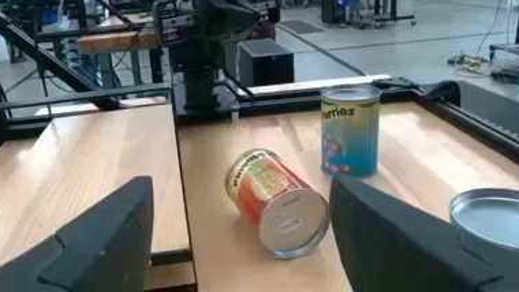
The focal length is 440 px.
(1) Would you agree or disagree that, from the camera's view, the silver lid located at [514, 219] is not on the gripper's left?
Solution: agree
(2) Measured horizontally, which side edge of the photo is a longer distance from the silver lid: left or right?
Solution: left
